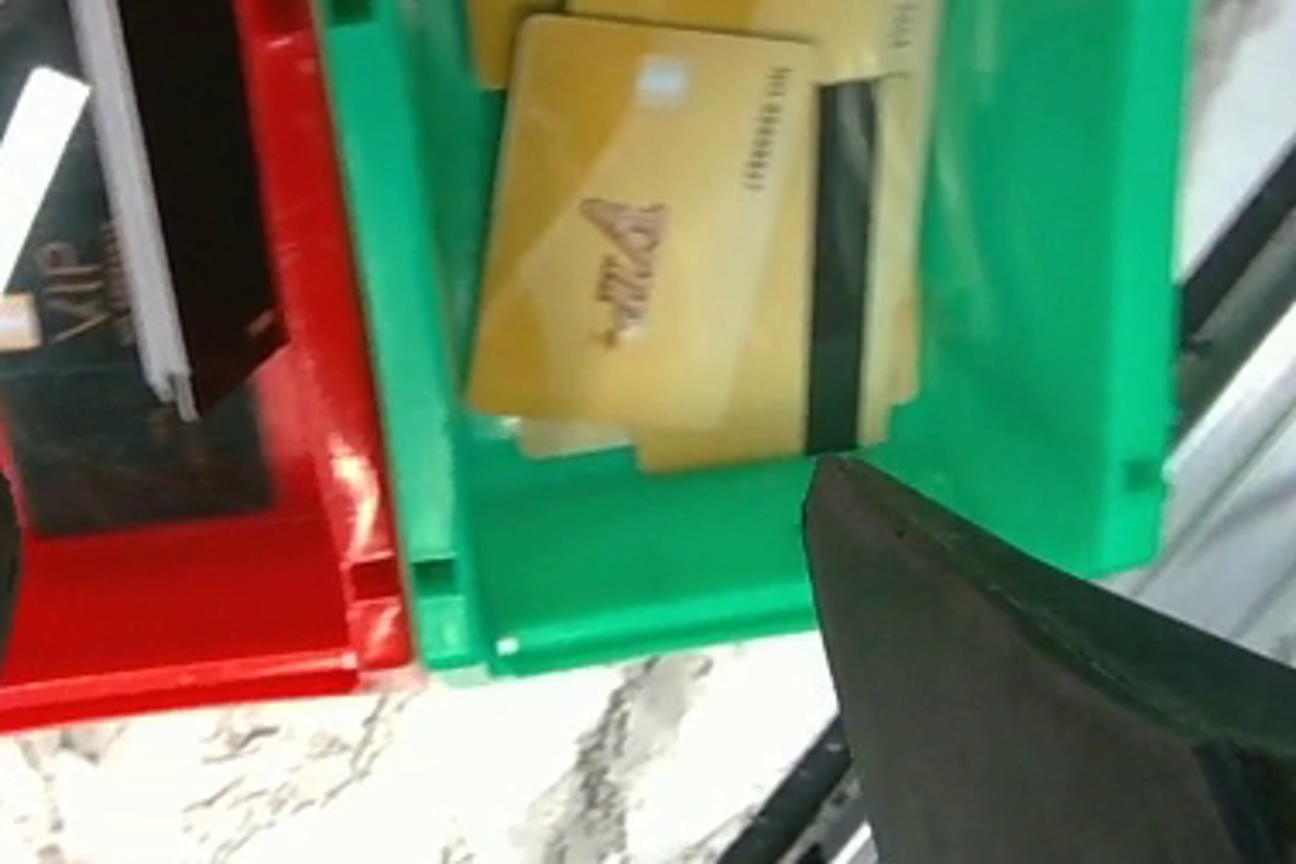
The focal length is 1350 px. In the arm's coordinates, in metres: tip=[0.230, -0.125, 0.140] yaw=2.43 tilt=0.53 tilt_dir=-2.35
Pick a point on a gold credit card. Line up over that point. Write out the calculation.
Gold credit card: at (646, 142)
Where the gripper would land: (405, 338)
Gap right in the picture ≈ 0.045 m
Gap up in the picture ≈ 0.014 m
Picture right, in the arm's axes = (cos(yaw), sin(yaw)) = (cos(2.43), sin(2.43)) = (-0.757, 0.653)
Picture up, in the arm's axes = (-sin(yaw), cos(yaw)) = (-0.653, -0.757)
Move = gap right * picture right + gap up * picture up = 0.045 * (-0.757, 0.653) + 0.014 * (-0.653, -0.757) = (-0.043, 0.019) m
Goal = tip + move = (0.230, -0.125) + (-0.043, 0.019) = (0.187, -0.106) m
Distance to move = sqrt((-0.043)^2 + 0.019^2) = 0.047 m
Lined up to begin with (within 0.02 m)? 0.047 >= 0.02, so no
